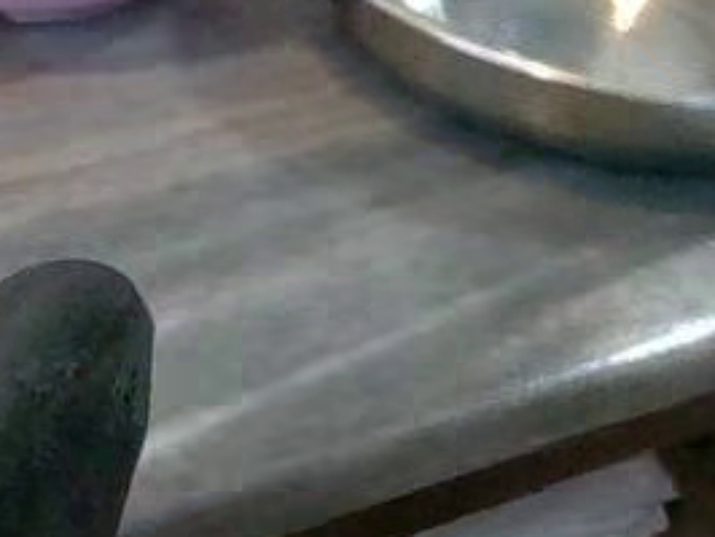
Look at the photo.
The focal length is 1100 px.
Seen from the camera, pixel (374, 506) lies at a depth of 17.8 centimeters.
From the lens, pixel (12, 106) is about 23.3 centimeters away.
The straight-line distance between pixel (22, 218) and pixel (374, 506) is 8.5 centimeters.
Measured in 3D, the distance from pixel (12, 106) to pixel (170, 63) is 3.7 centimeters.
